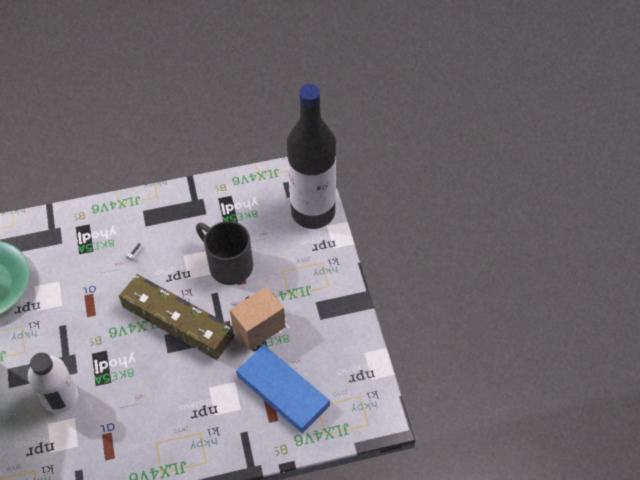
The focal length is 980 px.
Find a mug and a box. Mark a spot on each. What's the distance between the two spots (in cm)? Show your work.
Mug: at (227, 246), depth ≈ 162.3 cm
Box: at (177, 316), depth ≈ 151.9 cm
Difference in the image plane ≈ 12.7 cm
Depth difference = 162.3 − 151.9 = 10.4 cm
Straight-line distance = √(difference in the image plane² + depth difference²) = √(12.7² + 10.4²) = 16.4 cm
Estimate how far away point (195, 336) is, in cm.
150.0
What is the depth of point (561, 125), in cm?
288.2
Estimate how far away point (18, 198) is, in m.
2.761
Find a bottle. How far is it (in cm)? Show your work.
Position in the image: (311, 164)
Opposite edges: (288, 156), (335, 156)
Apparent size = 335 − 288 = 47 px
Actual size ≈ 7.2 cm
Depth = focal length × actual size ÷ apparent size = 980 × 7.2 ÷ 47 = 150.1 cm
